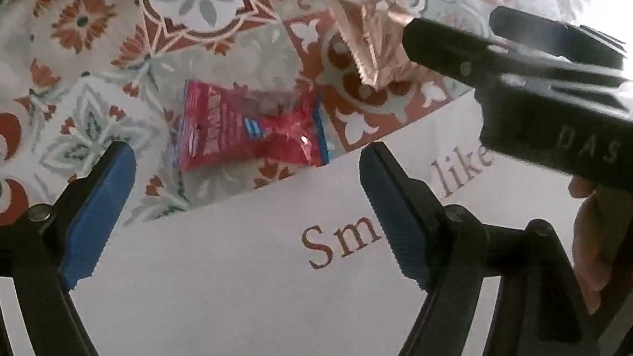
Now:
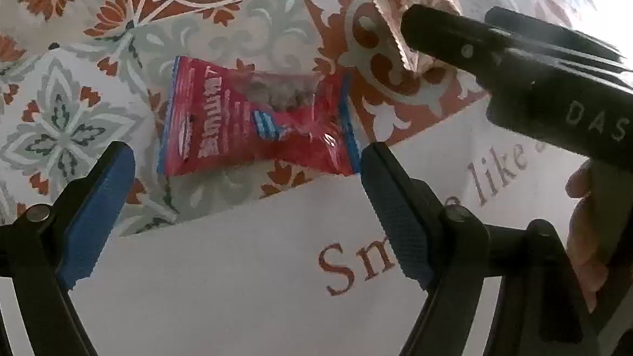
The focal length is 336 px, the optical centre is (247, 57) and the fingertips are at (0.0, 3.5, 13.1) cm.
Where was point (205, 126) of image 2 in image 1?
[208, 132]
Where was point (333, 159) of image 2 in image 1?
[305, 154]
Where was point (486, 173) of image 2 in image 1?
[450, 169]
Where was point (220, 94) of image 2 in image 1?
[219, 107]
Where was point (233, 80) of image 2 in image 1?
[230, 97]
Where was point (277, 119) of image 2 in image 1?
[262, 124]
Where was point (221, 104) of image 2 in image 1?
[220, 114]
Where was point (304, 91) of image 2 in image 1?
[285, 104]
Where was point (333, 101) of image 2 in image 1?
[309, 111]
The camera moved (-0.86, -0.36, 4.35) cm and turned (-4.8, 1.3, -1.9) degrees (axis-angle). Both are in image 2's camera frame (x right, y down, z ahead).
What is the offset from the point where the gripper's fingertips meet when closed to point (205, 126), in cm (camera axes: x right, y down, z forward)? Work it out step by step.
Same point in image 1: (208, 132)
Lens distortion: small
Corrected for the turn = (208, 132) rotated by (4.8, -1.3, 1.9) degrees = (199, 102)
Parallax in y = 102 − 126 = -24 px
Pixels from centre = 102 − 57 = 45 px
Depth = (focal length × move down − pixels from centre × move ahead) ÷ parallax = (336 × (-0.36) − 45 × 4.35) ÷ (-24) = (-120.96 − 195.75) ÷ (-24) = -316.71 ÷ (-24) = 13.2 cm
Right of the camera = (x − centre x) × depth ÷ focal length = (205 − 247) × 13.2 ÷ 336 = -1.6 cm
Down from the camera = (y − centre y) × depth ÷ focal length = (126 − 57) × 13.2 ÷ 336 = 2.7 cm
Offset = (right, down, depth) − fingertips = (-1.6, 2.7, 13.2) − (0.0, 3.5, 13.1) = (-1.6, -0.8, 0.1) cm
Between the fingers? yes
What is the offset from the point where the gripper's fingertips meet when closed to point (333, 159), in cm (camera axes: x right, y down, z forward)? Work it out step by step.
Same point in image 1: (305, 154)
Lens distortion: small
Corrected for the turn = (305, 154) rotated by (4.8, -1.3, 1.9) degrees = (293, 126)
Parallax in x = 293 − 333 = -40 px
Pixels from centre = 293 − 247 = 46 px
Depth = (focal length × move right − pixels from centre × move ahead) ÷ parallax = (336 × (-0.86) − 46 × 4.35) ÷ (-40) = (-288.96 − 200.1) ÷ (-40) = -489.06 ÷ (-40) = 12.2 cm
Right of the camera ≈ 3.3 cm
Down from the camera ≈ 4.0 cm
Offset = (right, down, depth) − fingertips = (3.3, 4.0, 12.2) − (0.0, 3.5, 13.1) = (3.3, 0.5, -0.9) cm
Between the fingers? maybe
